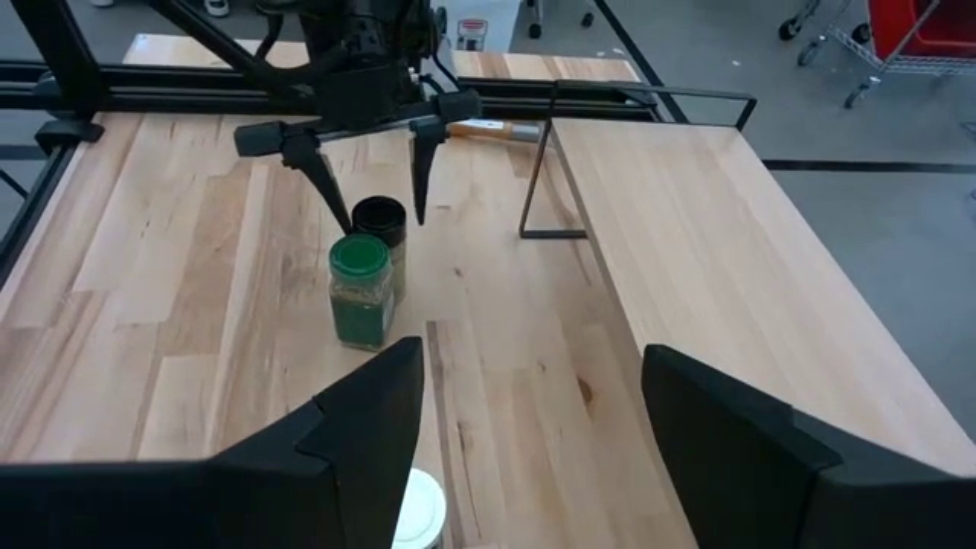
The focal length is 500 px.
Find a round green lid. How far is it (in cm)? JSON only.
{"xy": [360, 252], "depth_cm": 37.5}
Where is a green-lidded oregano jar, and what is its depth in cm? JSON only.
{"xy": [360, 287], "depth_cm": 36.8}
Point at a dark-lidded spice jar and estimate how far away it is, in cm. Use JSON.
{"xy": [377, 212], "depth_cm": 40.7}
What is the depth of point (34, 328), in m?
0.41
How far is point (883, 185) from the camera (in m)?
2.16
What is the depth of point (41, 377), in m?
0.39
